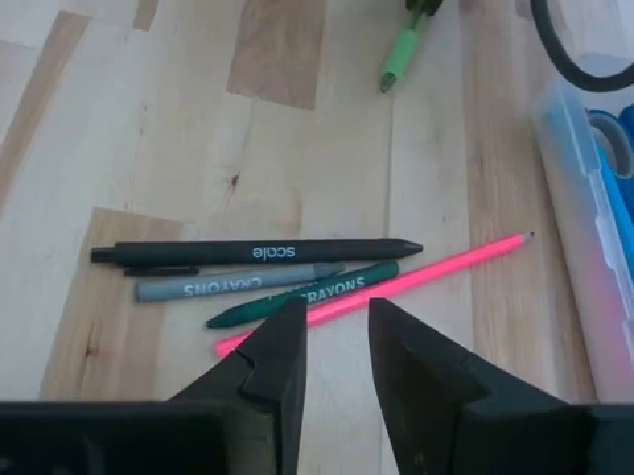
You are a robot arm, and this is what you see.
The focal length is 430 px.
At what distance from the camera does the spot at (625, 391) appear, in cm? Approximately 18.7 centimeters
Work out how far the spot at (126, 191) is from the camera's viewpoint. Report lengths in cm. Approximately 18.5 centimeters
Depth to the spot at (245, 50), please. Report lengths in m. Approximately 0.228 meters
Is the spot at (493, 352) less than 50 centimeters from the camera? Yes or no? Yes
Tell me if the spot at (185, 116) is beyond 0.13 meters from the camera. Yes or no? Yes
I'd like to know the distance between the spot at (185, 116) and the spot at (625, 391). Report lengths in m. Approximately 0.232 meters
